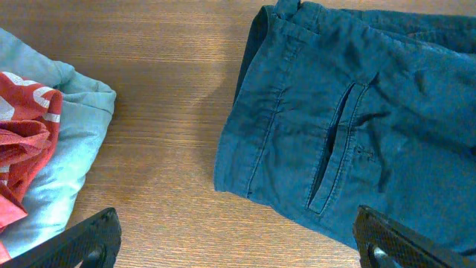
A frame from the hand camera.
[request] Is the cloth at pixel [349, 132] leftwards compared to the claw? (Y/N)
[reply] N.
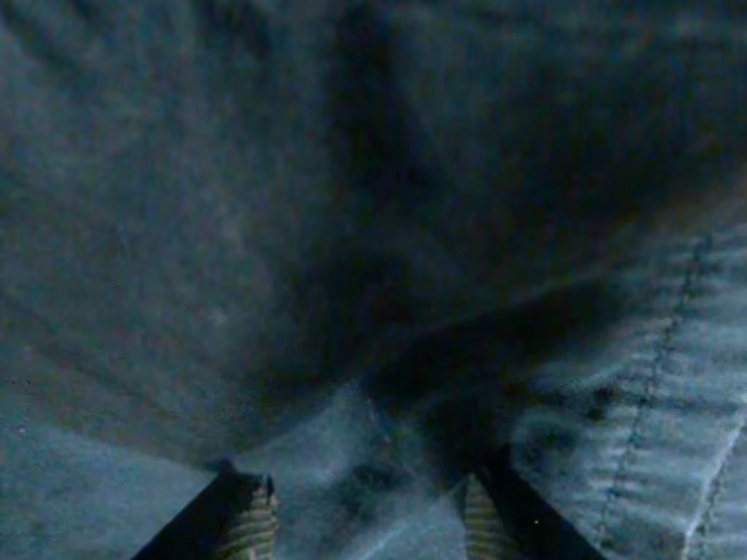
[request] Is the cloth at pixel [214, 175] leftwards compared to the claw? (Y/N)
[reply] Y.
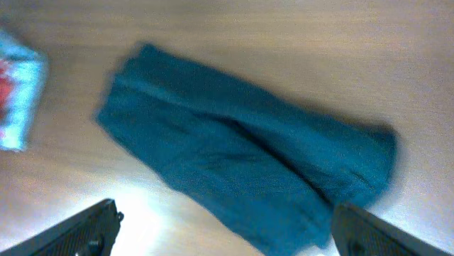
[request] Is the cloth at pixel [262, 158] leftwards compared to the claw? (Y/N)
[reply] N.
